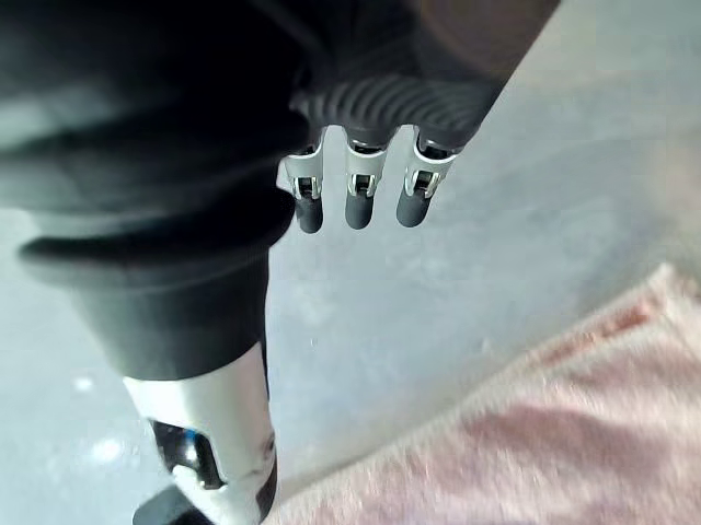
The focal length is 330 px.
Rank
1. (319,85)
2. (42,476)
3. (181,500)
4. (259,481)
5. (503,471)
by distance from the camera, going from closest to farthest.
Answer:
(319,85) < (259,481) < (181,500) < (503,471) < (42,476)

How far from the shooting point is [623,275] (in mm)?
237

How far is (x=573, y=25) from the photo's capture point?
0.269m

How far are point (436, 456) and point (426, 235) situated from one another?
16.4 centimetres

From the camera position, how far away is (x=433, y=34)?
0.061 metres

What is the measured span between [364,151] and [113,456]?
0.321m

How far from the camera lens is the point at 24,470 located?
11.70 inches

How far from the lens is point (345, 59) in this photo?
60 millimetres

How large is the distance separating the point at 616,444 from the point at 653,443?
23 mm

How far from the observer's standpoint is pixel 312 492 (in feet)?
0.822

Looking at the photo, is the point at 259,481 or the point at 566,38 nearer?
the point at 259,481

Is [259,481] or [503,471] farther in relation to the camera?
[503,471]

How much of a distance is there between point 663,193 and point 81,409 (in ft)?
1.644

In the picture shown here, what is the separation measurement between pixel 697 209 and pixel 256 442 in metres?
0.329

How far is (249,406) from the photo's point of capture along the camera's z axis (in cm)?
8.0

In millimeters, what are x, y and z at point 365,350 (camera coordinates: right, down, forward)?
(21, 58, 260)

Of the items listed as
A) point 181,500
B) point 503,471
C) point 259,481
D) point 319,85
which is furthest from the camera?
point 503,471

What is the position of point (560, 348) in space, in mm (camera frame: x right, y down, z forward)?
(158, 51, 237)

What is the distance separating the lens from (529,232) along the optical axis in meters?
0.252

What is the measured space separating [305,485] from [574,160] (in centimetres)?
32.2

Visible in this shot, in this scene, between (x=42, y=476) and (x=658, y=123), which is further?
(x=42, y=476)

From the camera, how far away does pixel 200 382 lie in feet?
0.227

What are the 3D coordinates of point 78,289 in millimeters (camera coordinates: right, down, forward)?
(-42, 2, 54)
